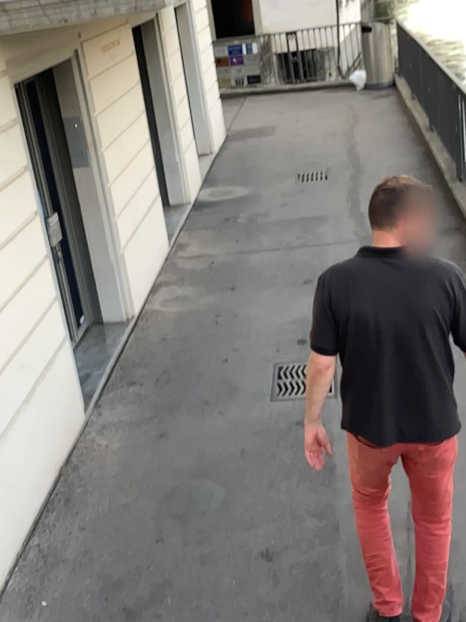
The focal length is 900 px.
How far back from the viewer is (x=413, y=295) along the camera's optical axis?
301cm

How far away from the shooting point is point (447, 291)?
9.91ft

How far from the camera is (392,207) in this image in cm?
304

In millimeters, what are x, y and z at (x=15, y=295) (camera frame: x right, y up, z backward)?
(-1166, 82, -4766)

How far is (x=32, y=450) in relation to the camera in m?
4.83

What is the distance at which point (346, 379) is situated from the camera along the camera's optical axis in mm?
3219

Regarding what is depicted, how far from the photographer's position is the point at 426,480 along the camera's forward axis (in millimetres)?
3325

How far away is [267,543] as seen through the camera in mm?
4309

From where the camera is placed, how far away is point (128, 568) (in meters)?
4.26

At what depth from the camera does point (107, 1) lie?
180 inches
